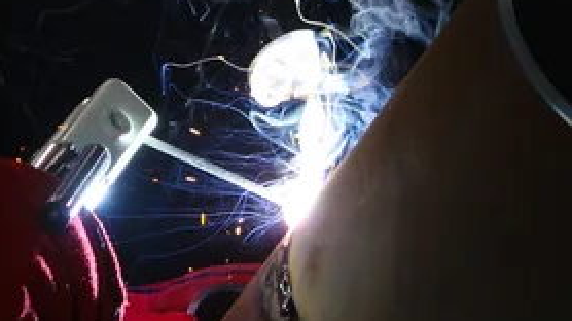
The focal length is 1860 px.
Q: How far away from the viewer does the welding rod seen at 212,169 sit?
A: I'd say 119.5 centimeters.
